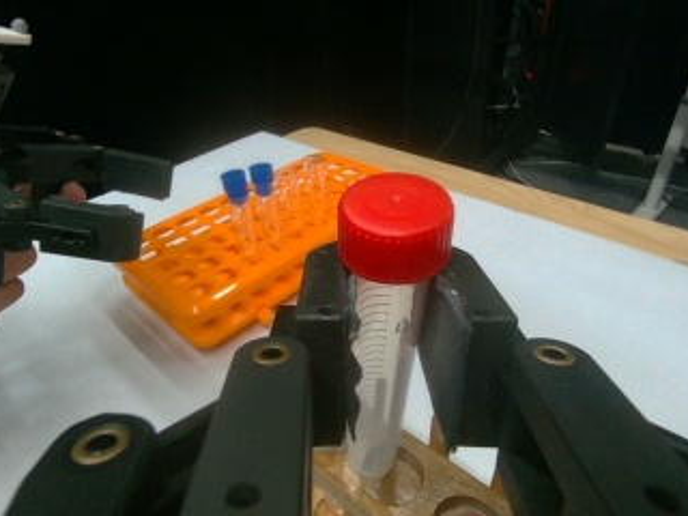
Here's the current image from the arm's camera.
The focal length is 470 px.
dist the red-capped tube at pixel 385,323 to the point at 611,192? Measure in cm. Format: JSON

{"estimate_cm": 191.6}

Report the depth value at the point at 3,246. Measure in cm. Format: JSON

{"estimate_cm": 19.8}

